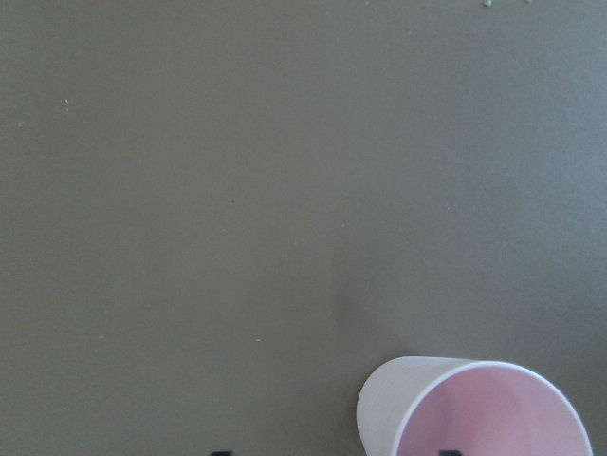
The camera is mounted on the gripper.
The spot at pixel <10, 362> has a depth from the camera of 209 mm.
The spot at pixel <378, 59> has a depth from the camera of 257 mm.
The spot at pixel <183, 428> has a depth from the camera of 215 mm.
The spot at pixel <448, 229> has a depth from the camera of 248 mm.
